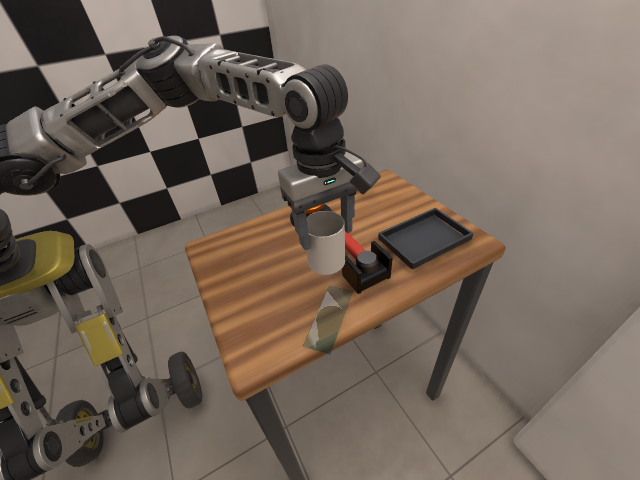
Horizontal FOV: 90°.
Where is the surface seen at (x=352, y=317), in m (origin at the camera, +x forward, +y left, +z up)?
(0.582, -0.059, -0.141)

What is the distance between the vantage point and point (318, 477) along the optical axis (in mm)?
1049

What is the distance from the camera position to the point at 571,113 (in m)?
0.662

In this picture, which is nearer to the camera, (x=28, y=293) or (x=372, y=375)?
(x=28, y=293)

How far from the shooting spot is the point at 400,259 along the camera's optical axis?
2.235ft

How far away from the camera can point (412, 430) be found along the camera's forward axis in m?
1.131

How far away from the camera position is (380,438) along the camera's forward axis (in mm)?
1120

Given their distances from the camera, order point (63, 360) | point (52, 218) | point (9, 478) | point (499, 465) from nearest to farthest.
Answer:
1. point (9, 478)
2. point (499, 465)
3. point (63, 360)
4. point (52, 218)

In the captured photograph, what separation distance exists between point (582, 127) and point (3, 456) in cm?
145.3

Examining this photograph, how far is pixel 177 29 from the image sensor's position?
63.42 inches

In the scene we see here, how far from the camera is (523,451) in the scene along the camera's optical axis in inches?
40.94

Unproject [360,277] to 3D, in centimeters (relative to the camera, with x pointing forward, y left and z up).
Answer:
(58.9, -7.4, -6.9)

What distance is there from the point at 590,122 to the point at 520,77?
0.180 m

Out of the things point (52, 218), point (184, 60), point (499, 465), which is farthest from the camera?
point (52, 218)

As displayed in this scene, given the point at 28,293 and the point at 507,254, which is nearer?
the point at 28,293

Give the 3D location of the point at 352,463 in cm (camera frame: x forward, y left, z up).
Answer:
(107.1, -10.9, -74.7)

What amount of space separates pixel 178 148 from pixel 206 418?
1.482 m

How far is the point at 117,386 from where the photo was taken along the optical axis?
81.0cm

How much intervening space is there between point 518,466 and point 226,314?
1091 millimetres

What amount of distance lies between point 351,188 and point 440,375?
2.883 feet

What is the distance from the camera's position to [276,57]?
1866mm

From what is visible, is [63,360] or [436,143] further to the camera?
[63,360]

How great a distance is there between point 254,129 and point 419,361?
5.478 ft
